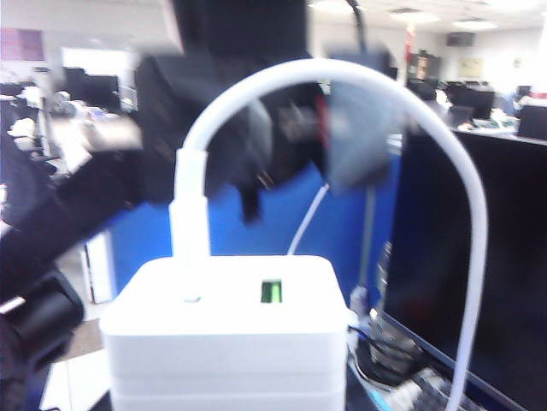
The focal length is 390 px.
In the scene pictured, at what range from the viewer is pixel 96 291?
2.379m

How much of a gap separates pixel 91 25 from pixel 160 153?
5.472 meters

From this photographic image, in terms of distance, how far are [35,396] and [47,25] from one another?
5300mm

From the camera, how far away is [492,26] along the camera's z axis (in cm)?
516.0

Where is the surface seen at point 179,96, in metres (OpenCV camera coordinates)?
(-0.039, -0.043, 0.155)

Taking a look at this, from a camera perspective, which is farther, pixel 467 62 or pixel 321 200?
pixel 467 62

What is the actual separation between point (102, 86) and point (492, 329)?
383.8cm

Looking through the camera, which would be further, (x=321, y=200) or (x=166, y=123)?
(x=321, y=200)

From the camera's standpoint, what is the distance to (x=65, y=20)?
457.0 cm

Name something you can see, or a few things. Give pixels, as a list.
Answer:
- Type-C charging cable [340, 71]

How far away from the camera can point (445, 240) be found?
0.570 m

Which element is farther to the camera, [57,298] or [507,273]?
[507,273]

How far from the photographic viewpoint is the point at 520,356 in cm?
50.6

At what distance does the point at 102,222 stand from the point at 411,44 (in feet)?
19.305

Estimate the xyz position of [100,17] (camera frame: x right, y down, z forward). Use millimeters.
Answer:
(-2152, -2252, 4720)

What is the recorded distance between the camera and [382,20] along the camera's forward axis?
5169 mm

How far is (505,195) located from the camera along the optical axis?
19.09 inches

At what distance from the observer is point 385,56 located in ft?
0.566
